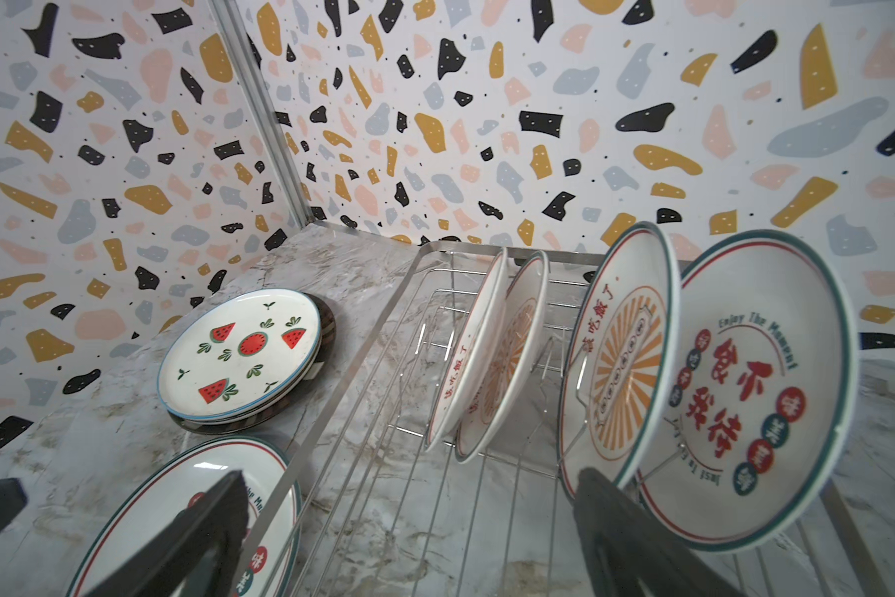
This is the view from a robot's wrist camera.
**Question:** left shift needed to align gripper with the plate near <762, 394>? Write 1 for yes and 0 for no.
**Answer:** 0

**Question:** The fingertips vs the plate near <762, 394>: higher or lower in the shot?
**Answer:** lower

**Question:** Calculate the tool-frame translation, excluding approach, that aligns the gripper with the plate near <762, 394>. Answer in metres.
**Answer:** right: 0.213 m and down: 0.052 m

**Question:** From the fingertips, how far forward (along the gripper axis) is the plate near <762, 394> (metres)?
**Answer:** 0.090 m

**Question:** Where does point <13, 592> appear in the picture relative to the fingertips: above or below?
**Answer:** below

